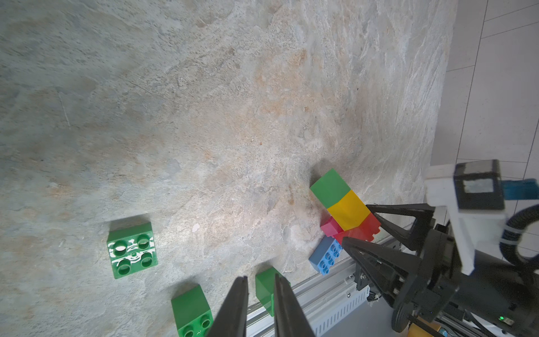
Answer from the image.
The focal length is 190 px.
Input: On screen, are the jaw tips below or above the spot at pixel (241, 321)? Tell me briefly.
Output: The jaw tips appear above the spot at pixel (241, 321) in the frame.
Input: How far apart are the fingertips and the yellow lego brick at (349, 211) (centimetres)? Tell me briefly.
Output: approx 19.8 cm
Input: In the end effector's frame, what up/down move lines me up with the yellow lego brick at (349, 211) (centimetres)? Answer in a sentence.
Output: You'd move 6.5 cm down.
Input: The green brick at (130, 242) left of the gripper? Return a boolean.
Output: True
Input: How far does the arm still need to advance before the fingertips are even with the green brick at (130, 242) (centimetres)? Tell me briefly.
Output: Roughly 5.4 cm ahead of the tips.
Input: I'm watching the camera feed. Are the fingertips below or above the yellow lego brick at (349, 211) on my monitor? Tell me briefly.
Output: The fingertips appear below the yellow lego brick at (349, 211) in the photo.
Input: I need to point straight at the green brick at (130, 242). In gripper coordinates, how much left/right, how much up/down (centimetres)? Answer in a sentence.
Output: Shift 10.8 cm left and 2.7 cm down.
